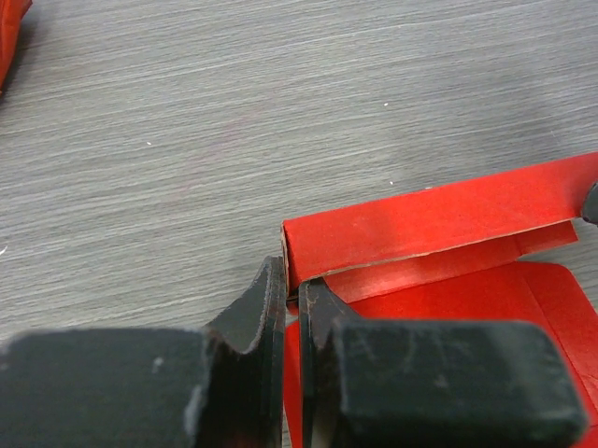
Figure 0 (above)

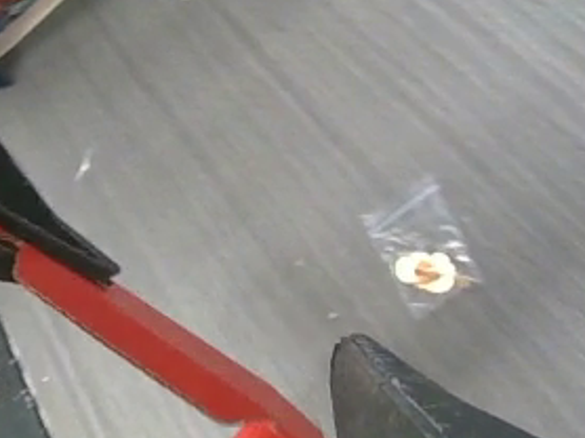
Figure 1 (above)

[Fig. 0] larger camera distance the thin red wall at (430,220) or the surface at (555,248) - the surface at (555,248)
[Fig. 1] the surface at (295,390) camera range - 16in
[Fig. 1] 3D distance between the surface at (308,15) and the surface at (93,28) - 6in
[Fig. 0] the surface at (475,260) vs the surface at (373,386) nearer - the surface at (373,386)
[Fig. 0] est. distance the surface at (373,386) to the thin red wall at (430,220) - 4in
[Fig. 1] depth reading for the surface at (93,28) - 22in
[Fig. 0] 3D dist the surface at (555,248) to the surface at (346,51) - 7in
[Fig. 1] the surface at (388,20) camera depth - 18in
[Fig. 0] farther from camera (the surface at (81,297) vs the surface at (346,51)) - the surface at (346,51)
